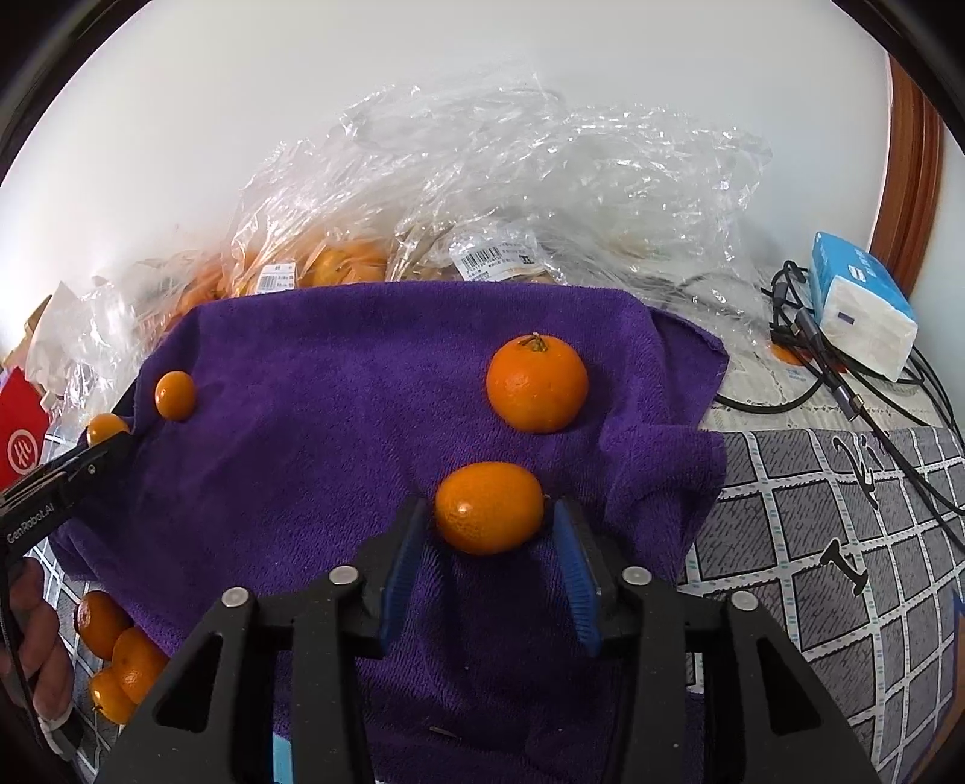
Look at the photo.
I need the width of the small orange at (537, 382). Tell me briefly.
Around 1.6 in across.
Estimate depth: the purple towel. Tell me briefly.
Depth: 7.2 in.
